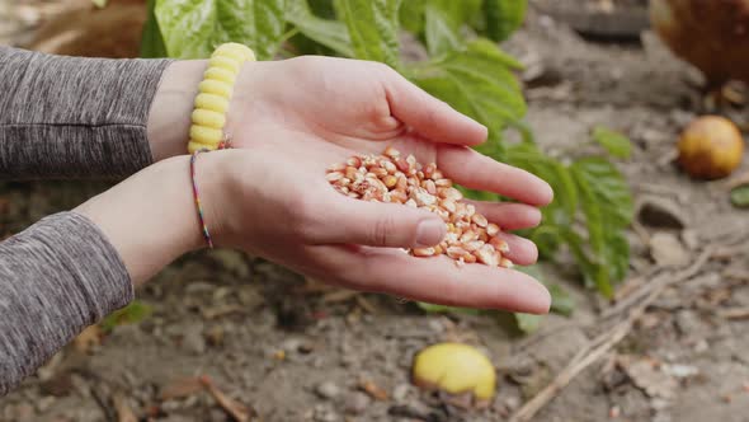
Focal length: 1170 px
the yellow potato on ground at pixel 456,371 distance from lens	0.743 m
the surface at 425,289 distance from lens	0.561 m
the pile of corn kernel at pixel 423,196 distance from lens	0.616 m
